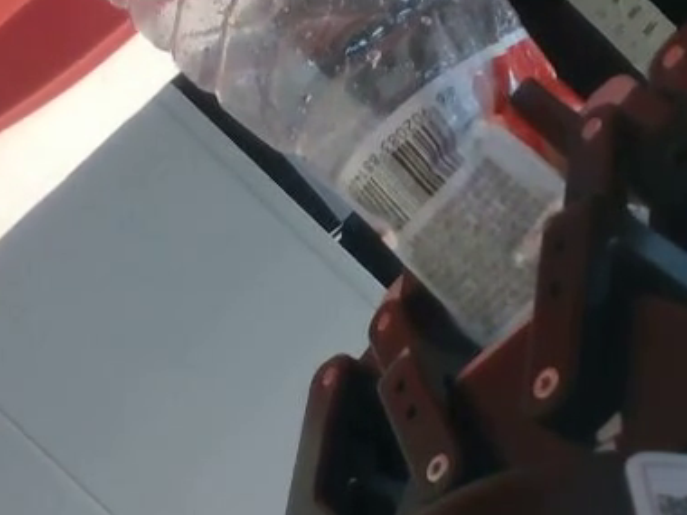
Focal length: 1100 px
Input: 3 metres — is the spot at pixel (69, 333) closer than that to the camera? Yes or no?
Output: Yes.
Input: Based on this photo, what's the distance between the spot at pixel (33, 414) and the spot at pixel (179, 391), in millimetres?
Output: Roughly 163 millimetres.
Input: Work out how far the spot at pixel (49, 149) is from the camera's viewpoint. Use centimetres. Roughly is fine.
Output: I'd say 62 centimetres.
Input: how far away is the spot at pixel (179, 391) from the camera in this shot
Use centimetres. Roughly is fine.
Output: 127 centimetres, roughly.
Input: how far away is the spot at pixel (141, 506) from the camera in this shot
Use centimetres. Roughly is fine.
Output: Its depth is about 125 centimetres.
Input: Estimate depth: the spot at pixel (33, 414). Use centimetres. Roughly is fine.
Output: I'd estimate 125 centimetres.
